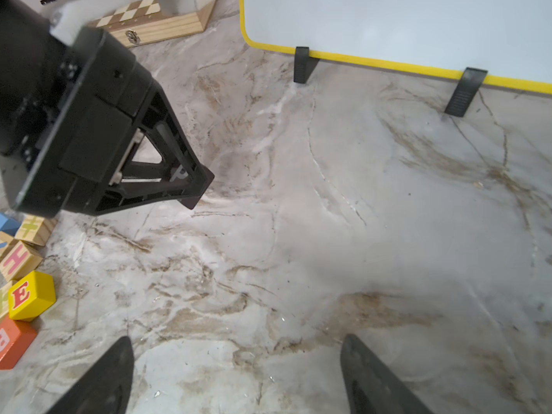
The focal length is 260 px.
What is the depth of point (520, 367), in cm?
13.1
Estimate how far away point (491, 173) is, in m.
0.177
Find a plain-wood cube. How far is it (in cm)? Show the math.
Location: (35, 232)
Endpoints: (20, 224), (50, 234)
Span in pixels = sqrt((50 - 20)^2 + (234 - 224)^2) = 32 px
True span: about 3.3 cm
Depth = focal length * true span / span in pixels = 260 * 3.3 / 32 = 26.8 cm
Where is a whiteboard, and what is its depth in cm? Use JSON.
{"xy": [526, 25], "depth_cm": 16.5}
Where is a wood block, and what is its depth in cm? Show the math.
Location: (32, 297)
Endpoints: (19, 281), (42, 312)
Span in pixels = sqrt((42 - 19)^2 + (312 - 281)^2) = 39 px
True span: about 3.3 cm
Depth = focal length * true span / span in pixels = 260 * 3.3 / 39 = 22.0 cm
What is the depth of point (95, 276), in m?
0.235
